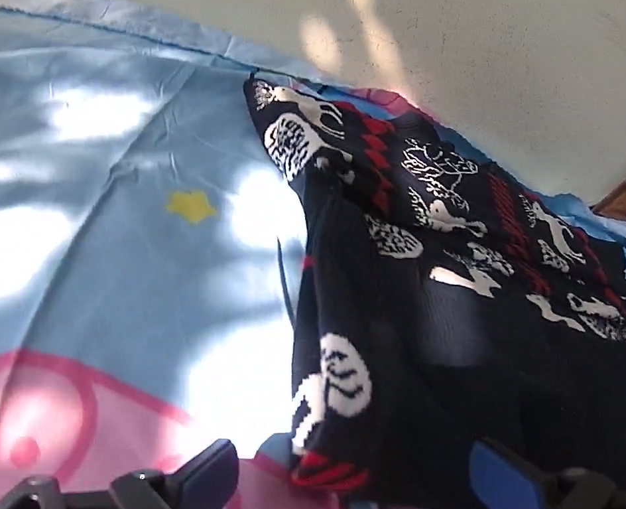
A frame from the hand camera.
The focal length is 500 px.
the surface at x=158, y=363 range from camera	18.2cm
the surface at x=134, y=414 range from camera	16.3cm
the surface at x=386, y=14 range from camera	43.3cm
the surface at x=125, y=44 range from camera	35.9cm
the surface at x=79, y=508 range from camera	8.0cm
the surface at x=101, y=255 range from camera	20.6cm
